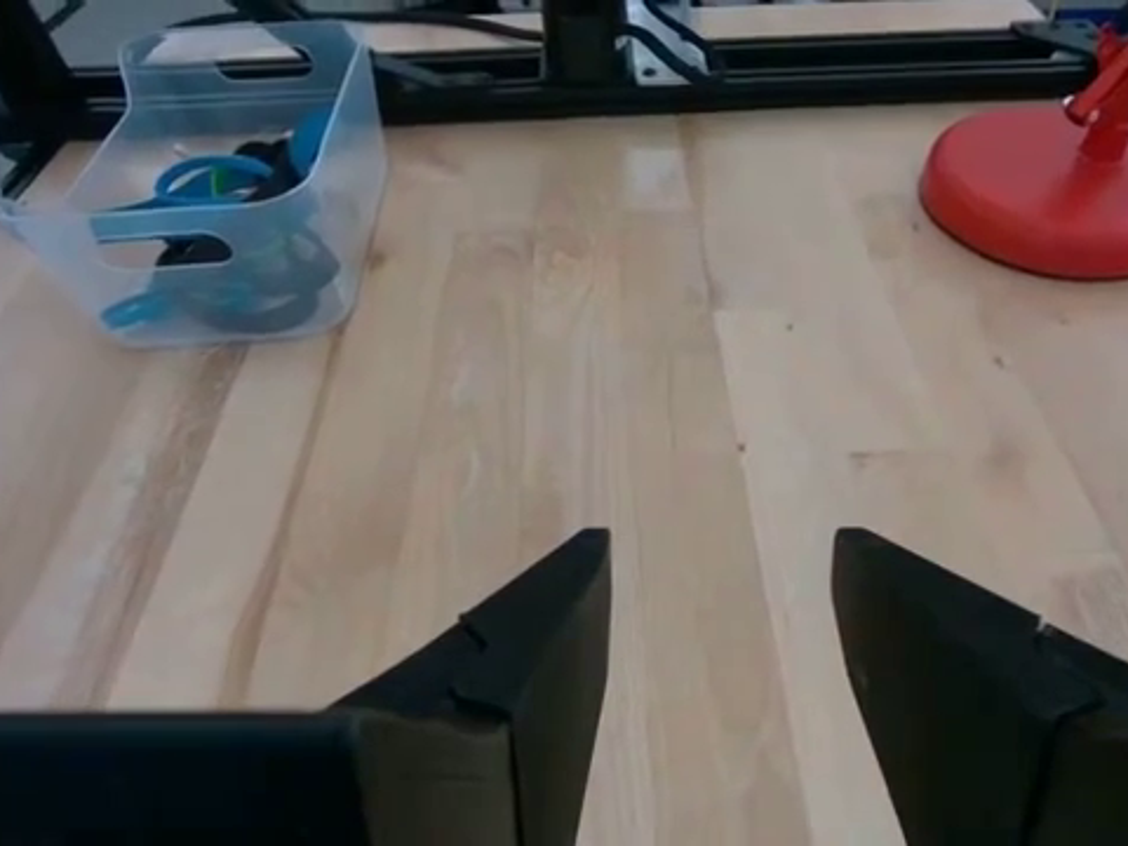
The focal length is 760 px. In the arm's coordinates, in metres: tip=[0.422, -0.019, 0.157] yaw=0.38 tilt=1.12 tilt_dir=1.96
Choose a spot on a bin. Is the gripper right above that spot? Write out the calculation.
Bin: pixel (325, 179)
Going straight down, the gripper lands: below the image
Offset right in the image ≈ -0.162 m
Offset up in the image ≈ 0.267 m
Image right, in the arm's axes = (cos(yaw), sin(yaw)) = (cos(0.38), sin(0.38)) = (0.929, 0.371)
Image up, in the arm's axes = (-sin(yaw), cos(yaw)) = (-0.371, 0.929)
Move = offset right × image right + offset up × image up = -0.162 × (0.929, 0.371) + 0.267 × (-0.371, 0.929) = (-0.250, 0.188) m
Target = tip + move = (0.422, -0.019) + (-0.250, 0.188) = (0.172, 0.169) m
Distance to move = √((-0.250)² + 0.188²) = 0.313 m
Lined up (within 0.02 m)? 0.313 ≥ 0.02, so no
